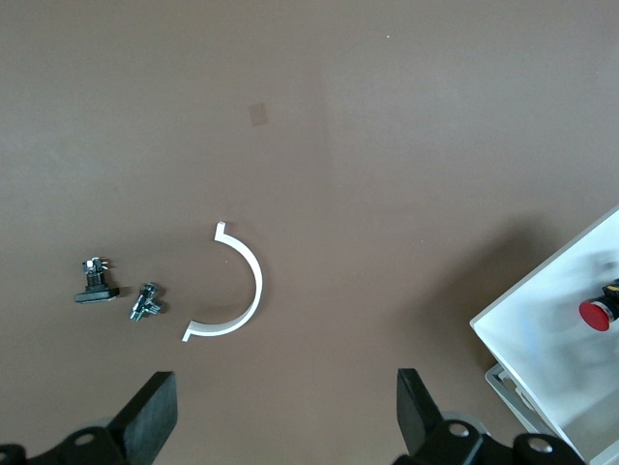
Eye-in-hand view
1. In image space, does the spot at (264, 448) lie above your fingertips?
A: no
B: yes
A: no
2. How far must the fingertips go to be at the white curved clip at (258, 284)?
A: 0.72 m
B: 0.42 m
B: 0.42 m
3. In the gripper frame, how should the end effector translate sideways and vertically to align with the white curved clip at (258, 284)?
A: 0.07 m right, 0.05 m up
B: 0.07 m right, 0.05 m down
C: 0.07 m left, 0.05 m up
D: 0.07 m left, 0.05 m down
D: 0.07 m left, 0.05 m down
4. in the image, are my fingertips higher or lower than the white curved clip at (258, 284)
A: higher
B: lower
B: lower
